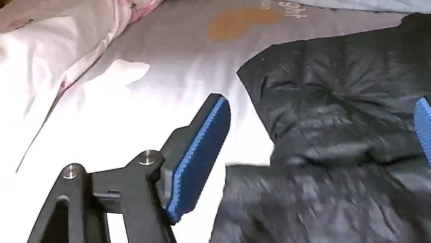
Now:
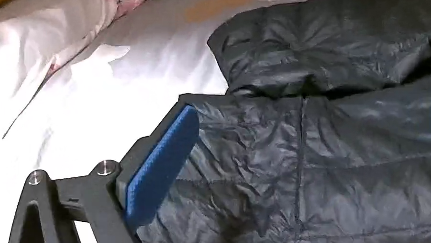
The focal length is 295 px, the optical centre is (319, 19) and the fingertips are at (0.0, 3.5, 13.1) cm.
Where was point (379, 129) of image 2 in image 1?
out of view
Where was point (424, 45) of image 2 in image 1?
out of view
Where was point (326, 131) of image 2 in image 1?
[388, 210]
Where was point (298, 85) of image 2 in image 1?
[358, 159]
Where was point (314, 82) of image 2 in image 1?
[373, 155]
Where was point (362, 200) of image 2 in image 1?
out of view
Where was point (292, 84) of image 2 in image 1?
[352, 158]
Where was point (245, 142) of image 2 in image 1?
[304, 221]
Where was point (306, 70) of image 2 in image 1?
[364, 141]
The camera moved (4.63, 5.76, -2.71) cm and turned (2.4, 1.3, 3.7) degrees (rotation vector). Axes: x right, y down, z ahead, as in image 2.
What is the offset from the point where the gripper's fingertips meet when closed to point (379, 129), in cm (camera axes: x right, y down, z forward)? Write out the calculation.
Match in image 1: out of view, so can't triangulate
Depth ≈ 19.2 cm
Right of the camera ≈ 4.1 cm
Down from the camera ≈ 7.6 cm
From the fingertips = (right, down, depth) − fingertips = (4.1, 7.6, 19.2) − (0.0, 3.5, 13.1) = (4.1, 4.1, 6.1) cm
Between the fingers? no
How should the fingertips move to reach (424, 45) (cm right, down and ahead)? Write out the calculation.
Match in image 1: out of view, so can't triangulate
Depth ≈ 26.0 cm
Right of the camera ≈ 9.7 cm
Down from the camera ≈ 2.4 cm
From the fingertips = (right, down, depth) − fingertips = (9.7, 2.4, 26.0) − (0.0, 3.5, 13.1) = (9.7, -1.1, 12.9) cm
Between the fingers? no
